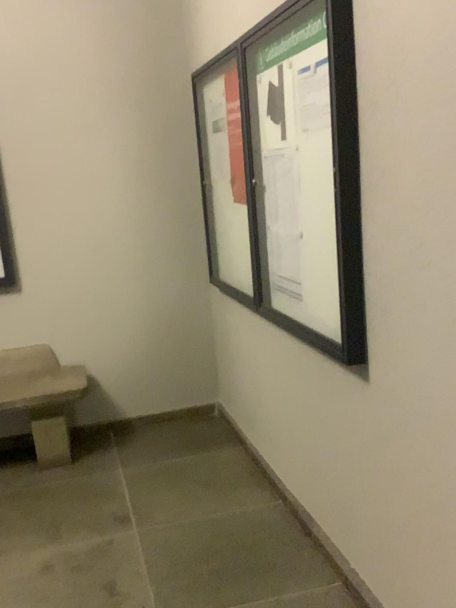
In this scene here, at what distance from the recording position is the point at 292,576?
2.60 metres

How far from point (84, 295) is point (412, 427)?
261cm

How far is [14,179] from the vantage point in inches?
155

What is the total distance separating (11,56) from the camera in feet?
12.6

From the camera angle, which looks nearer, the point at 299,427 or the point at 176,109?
the point at 299,427

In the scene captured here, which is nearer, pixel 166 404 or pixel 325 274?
pixel 325 274

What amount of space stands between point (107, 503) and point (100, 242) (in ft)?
5.07

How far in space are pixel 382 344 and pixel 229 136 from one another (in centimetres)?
182

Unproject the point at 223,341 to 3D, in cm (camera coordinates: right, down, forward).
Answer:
(-3, 22, 413)

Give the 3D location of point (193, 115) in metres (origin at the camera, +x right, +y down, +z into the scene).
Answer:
(-0.19, -1.03, 3.90)

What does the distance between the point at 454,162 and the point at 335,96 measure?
59 cm

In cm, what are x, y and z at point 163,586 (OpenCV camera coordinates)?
(-24, 105, 259)

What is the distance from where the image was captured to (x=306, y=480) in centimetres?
291

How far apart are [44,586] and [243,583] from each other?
0.76 meters

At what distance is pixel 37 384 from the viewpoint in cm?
383

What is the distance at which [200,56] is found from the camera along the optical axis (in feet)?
11.9

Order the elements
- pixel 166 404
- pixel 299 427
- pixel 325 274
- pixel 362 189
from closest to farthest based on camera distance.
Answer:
pixel 362 189, pixel 325 274, pixel 299 427, pixel 166 404

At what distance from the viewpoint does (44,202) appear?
13.1ft

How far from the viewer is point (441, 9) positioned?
1.56 m

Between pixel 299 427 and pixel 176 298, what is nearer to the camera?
pixel 299 427

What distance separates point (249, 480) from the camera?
3.48 meters

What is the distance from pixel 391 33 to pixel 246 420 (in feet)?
7.82

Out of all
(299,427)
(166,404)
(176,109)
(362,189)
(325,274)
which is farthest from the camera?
(166,404)
